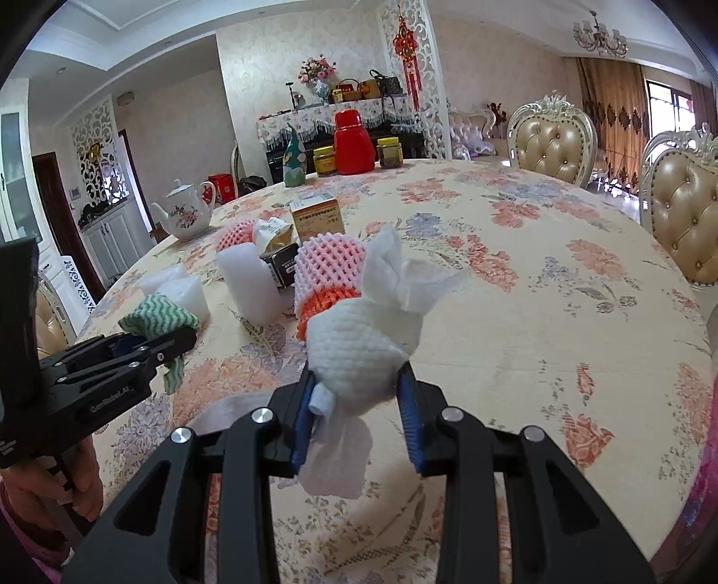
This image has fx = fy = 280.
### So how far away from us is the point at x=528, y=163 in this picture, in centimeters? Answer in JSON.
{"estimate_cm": 106.9}

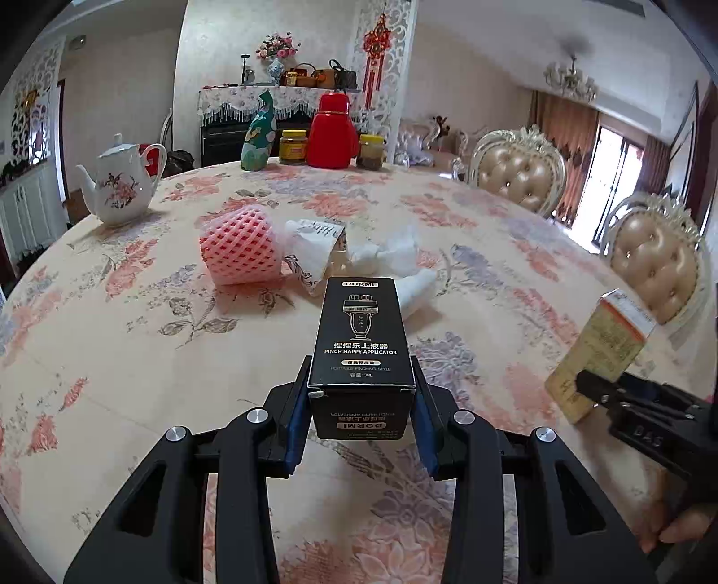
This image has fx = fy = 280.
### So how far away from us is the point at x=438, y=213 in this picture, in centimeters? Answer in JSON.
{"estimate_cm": 53.2}

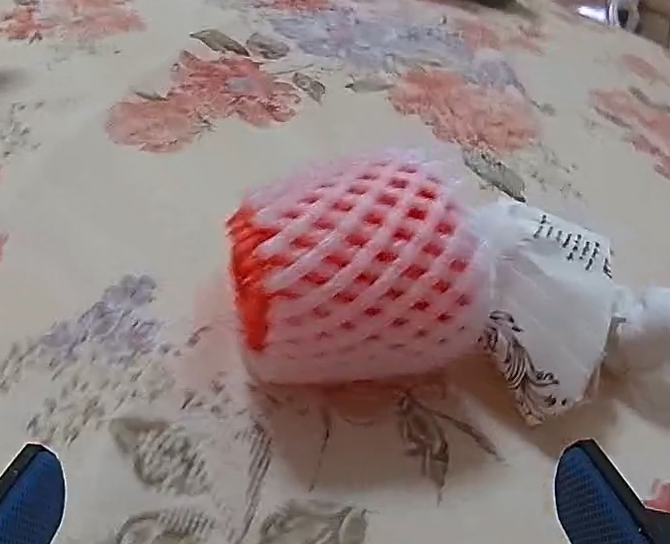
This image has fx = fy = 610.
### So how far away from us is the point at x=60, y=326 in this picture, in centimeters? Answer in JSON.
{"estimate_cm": 20.6}

